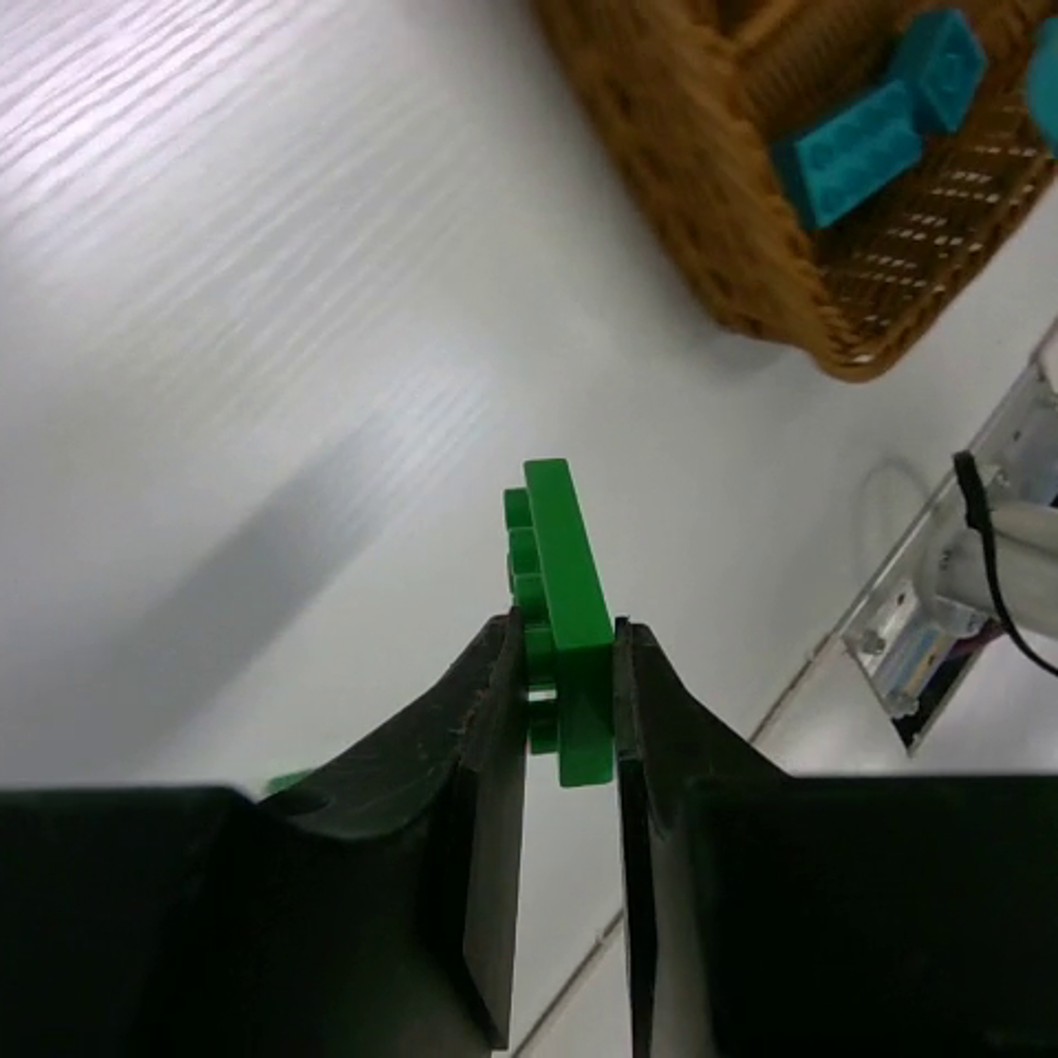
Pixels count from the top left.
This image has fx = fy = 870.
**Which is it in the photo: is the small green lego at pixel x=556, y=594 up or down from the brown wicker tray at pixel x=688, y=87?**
Down.

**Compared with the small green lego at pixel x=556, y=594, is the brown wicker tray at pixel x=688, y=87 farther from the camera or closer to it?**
Farther.

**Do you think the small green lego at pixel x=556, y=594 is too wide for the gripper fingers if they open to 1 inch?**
No.

